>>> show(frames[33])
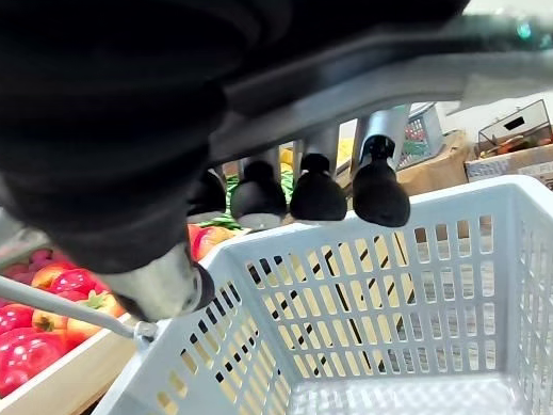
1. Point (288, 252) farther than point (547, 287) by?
9.9 centimeters
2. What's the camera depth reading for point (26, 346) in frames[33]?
37.9 centimeters
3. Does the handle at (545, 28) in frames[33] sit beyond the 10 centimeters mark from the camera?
no
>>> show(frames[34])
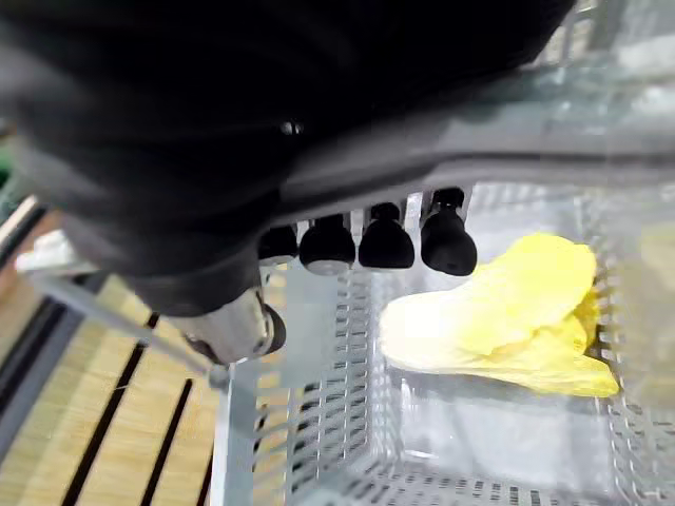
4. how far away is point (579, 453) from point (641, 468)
4.4 centimeters
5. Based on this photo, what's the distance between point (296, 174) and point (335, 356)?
26.0 centimeters
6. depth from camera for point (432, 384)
32.3 centimeters
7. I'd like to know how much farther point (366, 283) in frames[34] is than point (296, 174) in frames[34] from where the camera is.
29.2 centimeters
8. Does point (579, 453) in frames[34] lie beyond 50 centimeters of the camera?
no
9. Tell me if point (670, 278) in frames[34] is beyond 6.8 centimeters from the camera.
yes
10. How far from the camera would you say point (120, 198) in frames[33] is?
5.3 centimeters
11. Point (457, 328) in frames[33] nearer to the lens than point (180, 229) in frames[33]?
no
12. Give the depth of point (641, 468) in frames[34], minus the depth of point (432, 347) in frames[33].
-10.6 centimeters
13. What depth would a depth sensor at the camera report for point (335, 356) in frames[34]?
30.3 centimeters
